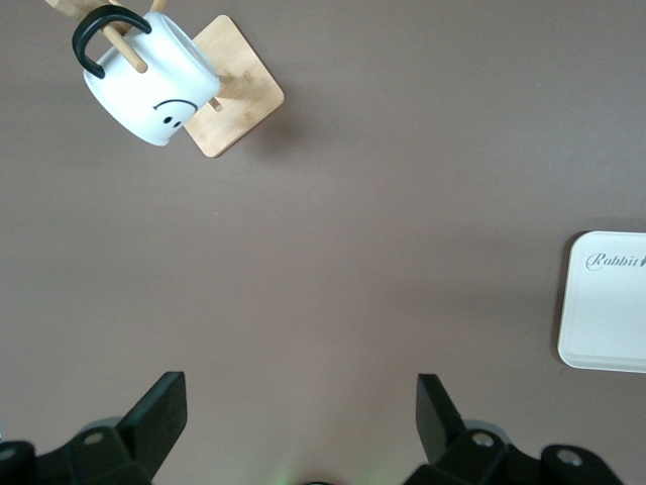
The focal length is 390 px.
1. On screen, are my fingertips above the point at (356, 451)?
Yep.
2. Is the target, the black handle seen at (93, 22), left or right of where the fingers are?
Left.
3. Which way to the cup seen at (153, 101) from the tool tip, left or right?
Left.
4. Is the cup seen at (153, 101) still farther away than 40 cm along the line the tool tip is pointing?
Nope.
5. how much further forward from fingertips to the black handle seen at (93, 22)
158 mm.
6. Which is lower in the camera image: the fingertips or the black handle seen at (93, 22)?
The fingertips.
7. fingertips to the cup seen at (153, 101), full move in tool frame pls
138 mm to the left / 171 mm up / 185 mm forward.
